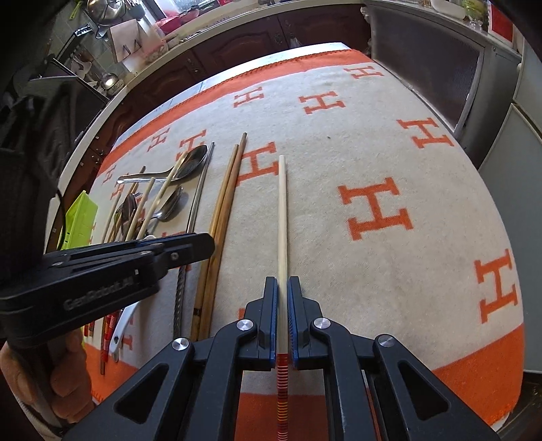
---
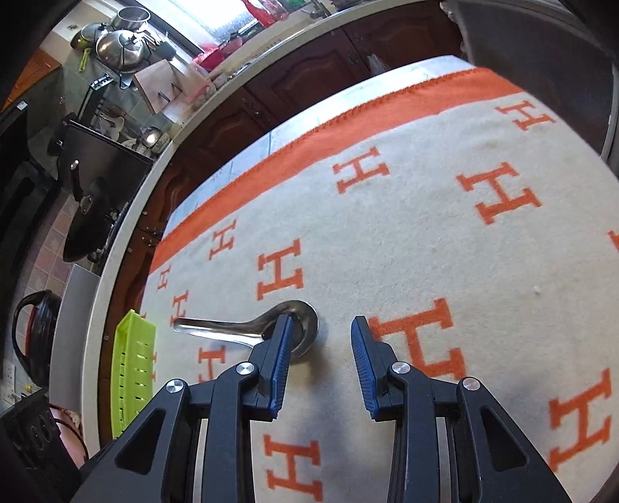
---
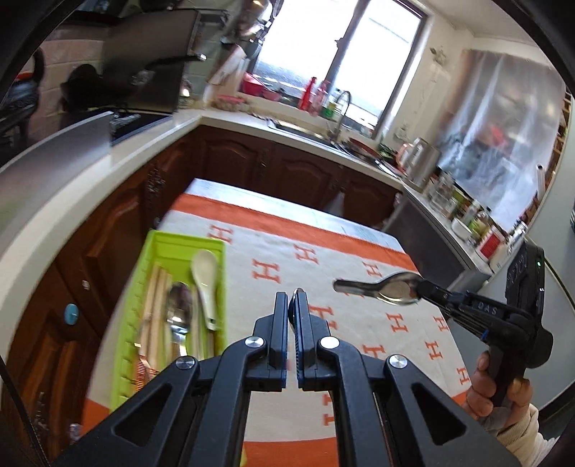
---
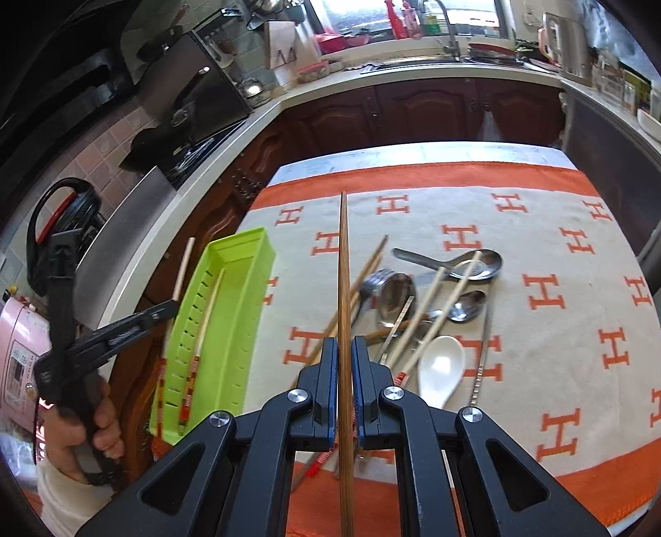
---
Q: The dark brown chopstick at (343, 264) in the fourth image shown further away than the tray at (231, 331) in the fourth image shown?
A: no
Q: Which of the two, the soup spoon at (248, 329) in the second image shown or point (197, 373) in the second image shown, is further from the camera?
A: Looks like point (197, 373) in the second image shown.
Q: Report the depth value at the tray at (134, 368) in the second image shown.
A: Maybe 226 mm.
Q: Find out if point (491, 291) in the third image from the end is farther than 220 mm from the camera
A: no
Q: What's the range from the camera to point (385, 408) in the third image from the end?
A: Roughly 67 mm.
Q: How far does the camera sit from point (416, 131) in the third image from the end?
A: Approximately 173 mm.
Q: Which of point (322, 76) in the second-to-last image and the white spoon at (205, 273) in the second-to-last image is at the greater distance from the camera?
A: Point (322, 76) in the second-to-last image is deeper.
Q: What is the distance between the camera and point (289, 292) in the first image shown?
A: Roughly 114 mm.
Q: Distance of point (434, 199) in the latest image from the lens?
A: Estimated at 333 mm.
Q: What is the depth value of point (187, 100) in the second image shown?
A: 826 mm or so.
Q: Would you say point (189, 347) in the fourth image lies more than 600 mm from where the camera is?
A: no
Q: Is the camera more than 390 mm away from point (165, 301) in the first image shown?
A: no
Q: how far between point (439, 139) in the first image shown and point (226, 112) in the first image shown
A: I'd say 267 mm.
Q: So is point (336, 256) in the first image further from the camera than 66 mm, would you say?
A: yes
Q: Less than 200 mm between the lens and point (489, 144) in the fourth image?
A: no
